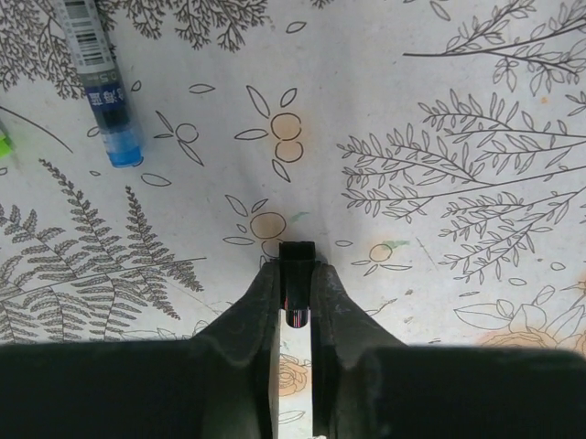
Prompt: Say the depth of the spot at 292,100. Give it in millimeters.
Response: That's 120 mm.

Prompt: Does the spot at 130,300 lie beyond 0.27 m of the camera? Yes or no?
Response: no

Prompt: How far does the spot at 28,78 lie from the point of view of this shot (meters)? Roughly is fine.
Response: The spot at 28,78 sits about 0.12 m away.

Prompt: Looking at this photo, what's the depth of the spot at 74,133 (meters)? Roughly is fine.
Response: It's 0.13 m away.

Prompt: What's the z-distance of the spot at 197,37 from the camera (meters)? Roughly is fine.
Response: Close to 0.11 m.

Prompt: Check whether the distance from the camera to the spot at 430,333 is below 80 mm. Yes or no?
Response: no

